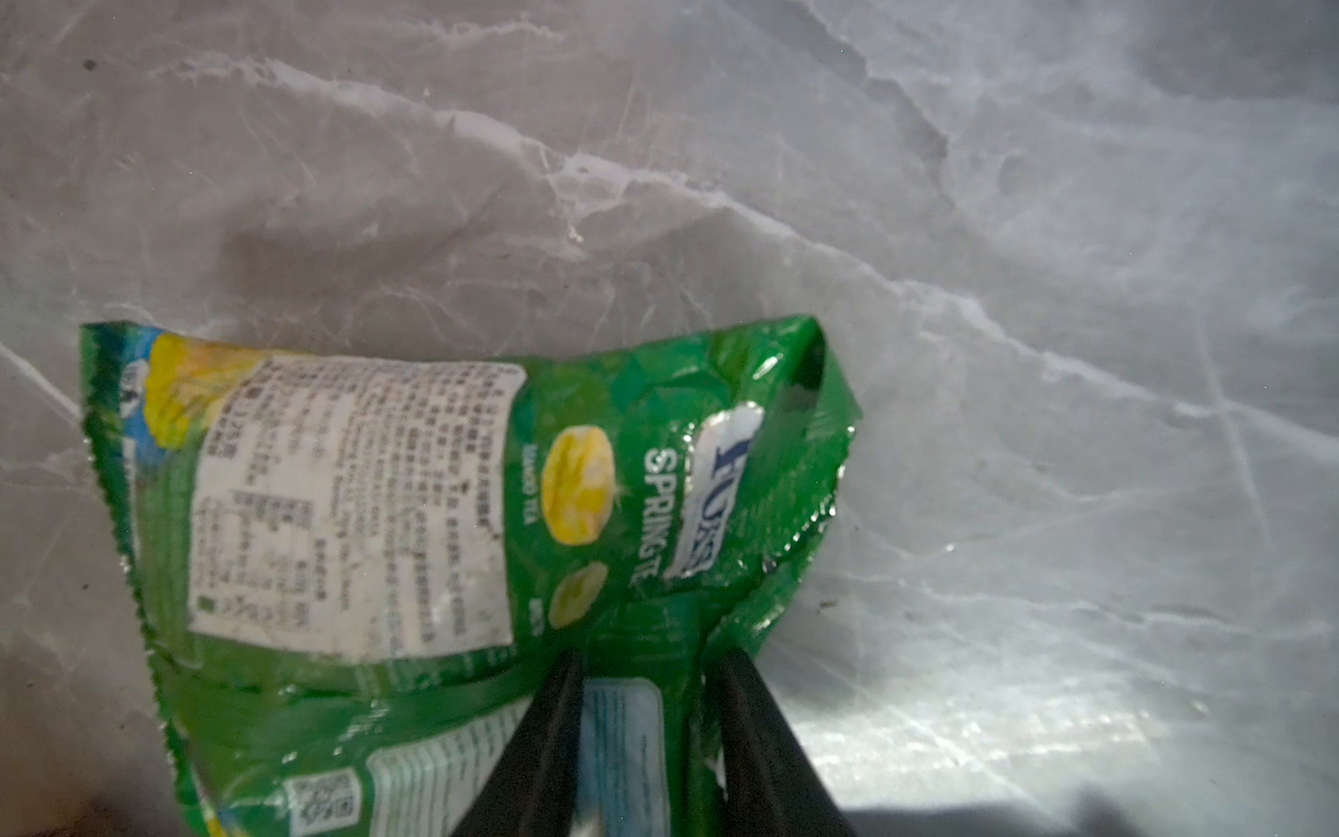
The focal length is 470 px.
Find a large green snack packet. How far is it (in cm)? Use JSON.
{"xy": [388, 527], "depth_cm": 7.5}
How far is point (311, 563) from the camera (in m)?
0.075
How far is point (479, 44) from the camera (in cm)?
10.7
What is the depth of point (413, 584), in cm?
7.5
